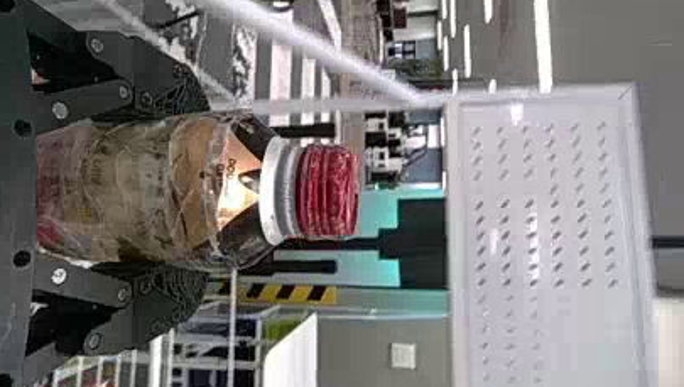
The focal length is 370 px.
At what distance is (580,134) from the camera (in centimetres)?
37.9

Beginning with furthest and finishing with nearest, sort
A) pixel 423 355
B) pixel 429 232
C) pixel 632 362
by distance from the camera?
pixel 423 355
pixel 429 232
pixel 632 362

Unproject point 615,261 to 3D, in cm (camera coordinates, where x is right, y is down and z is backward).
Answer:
(27.2, 6.7, -36.1)

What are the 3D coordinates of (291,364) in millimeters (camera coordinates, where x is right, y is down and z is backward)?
(-175, 590, -1260)

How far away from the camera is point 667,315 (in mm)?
1764

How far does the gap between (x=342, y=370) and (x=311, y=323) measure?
672 millimetres

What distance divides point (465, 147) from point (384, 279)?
1752 millimetres

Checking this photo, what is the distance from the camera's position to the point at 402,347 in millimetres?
1967

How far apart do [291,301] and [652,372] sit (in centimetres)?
192.9

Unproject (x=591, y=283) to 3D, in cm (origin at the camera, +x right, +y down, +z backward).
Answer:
(24.9, 9.0, -36.2)

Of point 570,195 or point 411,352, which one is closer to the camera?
point 570,195

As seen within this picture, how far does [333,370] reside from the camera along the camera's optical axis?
80.18 inches

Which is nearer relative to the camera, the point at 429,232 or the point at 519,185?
the point at 519,185

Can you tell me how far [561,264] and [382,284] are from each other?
1.741 m

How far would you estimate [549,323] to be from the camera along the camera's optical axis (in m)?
0.364

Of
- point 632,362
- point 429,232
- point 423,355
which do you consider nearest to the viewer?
point 632,362

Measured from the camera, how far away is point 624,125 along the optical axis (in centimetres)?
37.4

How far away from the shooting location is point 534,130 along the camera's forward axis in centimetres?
38.6

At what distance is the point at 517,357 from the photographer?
0.365 meters

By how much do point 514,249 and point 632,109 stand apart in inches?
7.53

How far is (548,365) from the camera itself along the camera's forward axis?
361 mm

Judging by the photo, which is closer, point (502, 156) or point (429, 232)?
point (502, 156)

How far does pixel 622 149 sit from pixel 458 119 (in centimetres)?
16.6
